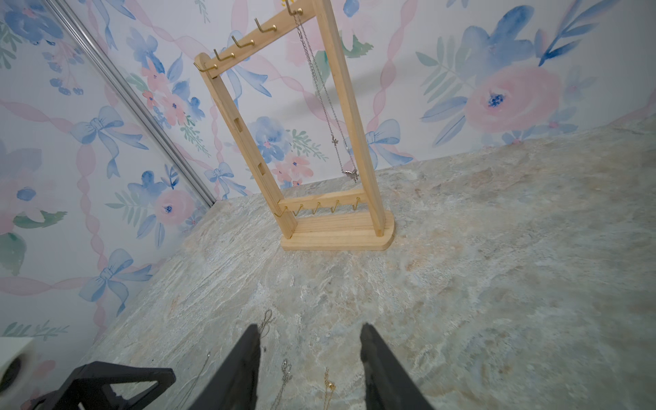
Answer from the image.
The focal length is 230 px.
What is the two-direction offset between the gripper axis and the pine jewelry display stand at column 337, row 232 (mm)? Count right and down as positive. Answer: +45, +173
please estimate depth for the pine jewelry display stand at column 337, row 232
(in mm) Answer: 480
